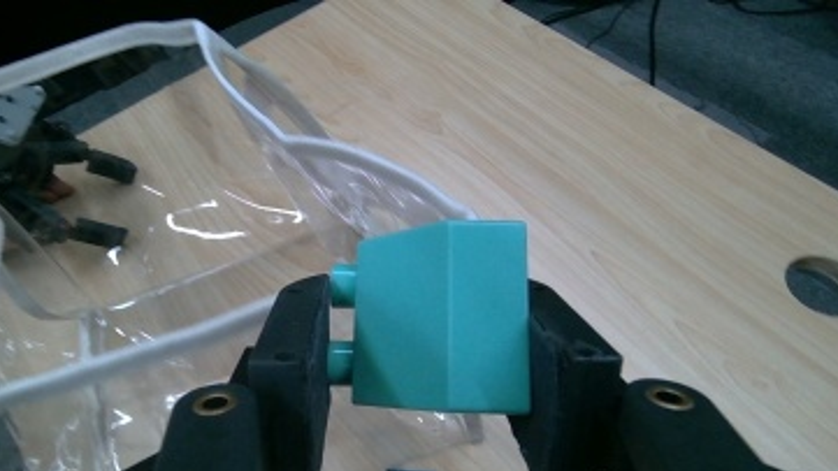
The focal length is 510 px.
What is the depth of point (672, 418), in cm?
6.4
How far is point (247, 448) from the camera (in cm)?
6.0
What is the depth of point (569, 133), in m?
0.45
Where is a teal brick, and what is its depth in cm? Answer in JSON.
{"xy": [444, 316], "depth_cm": 8.6}
